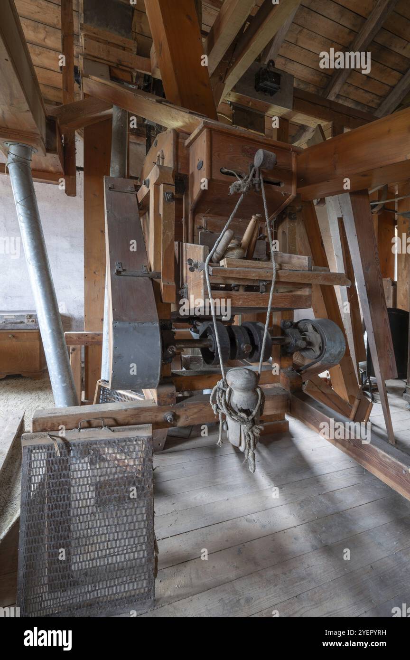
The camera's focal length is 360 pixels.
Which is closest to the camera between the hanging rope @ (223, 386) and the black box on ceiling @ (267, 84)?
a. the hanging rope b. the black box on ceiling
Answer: a
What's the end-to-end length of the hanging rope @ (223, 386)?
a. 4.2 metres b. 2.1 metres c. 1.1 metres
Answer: c
